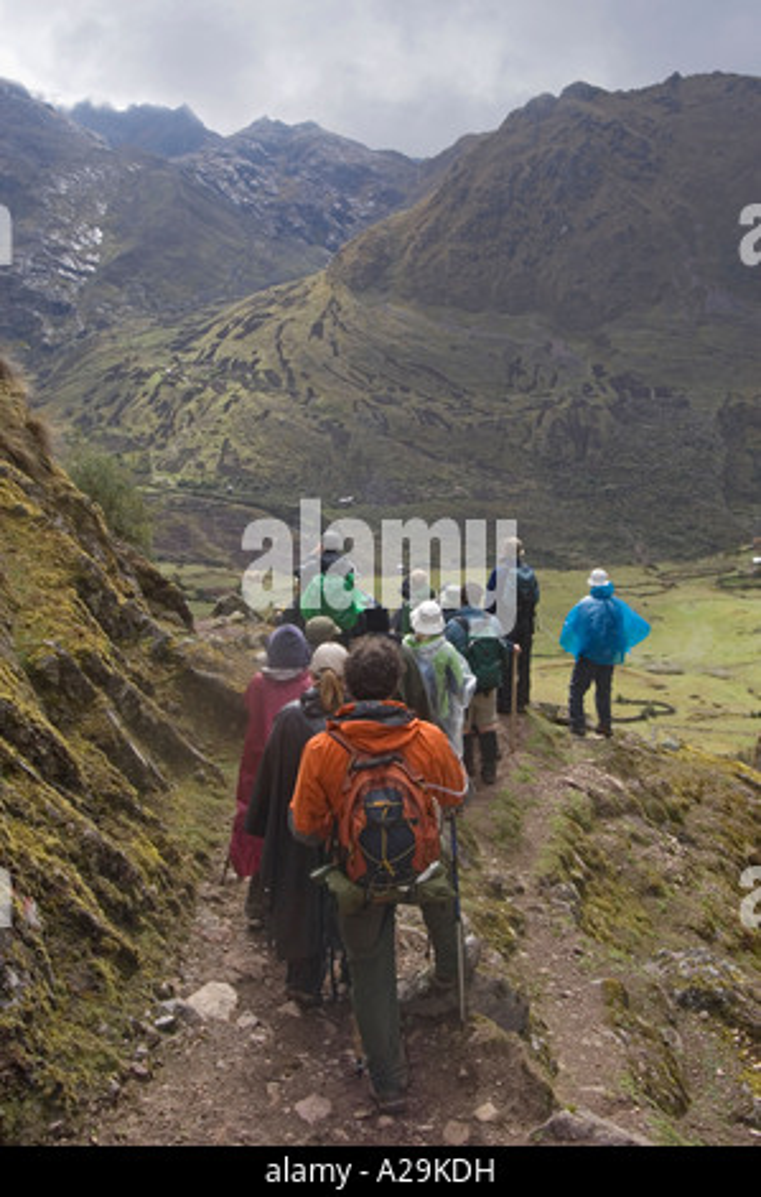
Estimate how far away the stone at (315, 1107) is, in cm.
598.0
